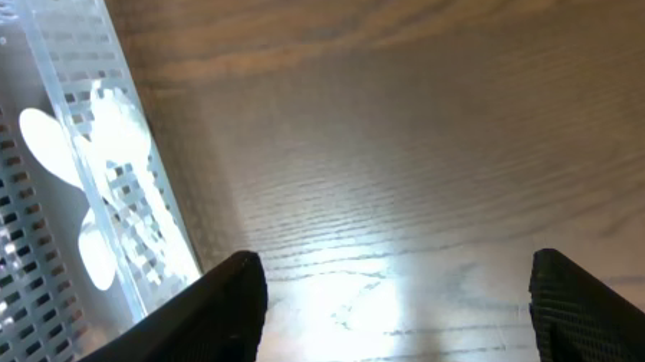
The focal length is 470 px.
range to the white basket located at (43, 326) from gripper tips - 38.7 cm
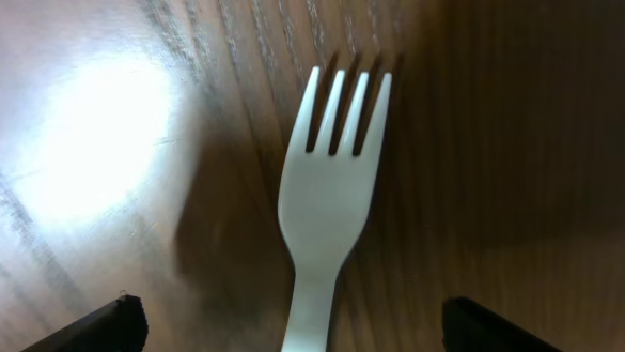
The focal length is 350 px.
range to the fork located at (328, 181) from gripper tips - 3.9 cm
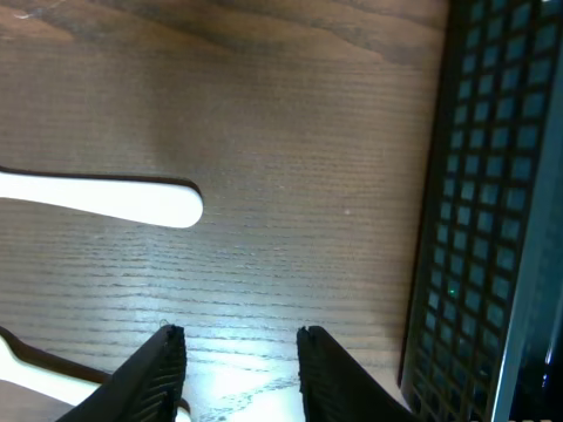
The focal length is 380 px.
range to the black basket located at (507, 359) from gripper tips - 9.9 cm
